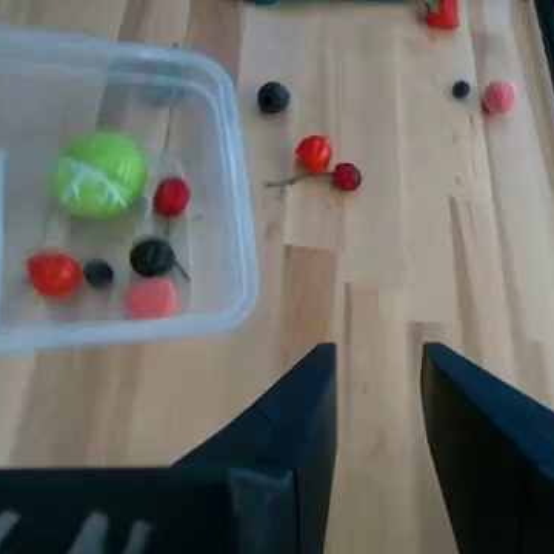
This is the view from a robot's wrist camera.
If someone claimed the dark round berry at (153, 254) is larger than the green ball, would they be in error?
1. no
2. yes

2

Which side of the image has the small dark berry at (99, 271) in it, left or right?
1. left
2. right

1

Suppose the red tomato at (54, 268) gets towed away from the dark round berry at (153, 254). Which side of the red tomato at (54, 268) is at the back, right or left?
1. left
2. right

2

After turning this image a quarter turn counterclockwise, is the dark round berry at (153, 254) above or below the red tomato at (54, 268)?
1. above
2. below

1

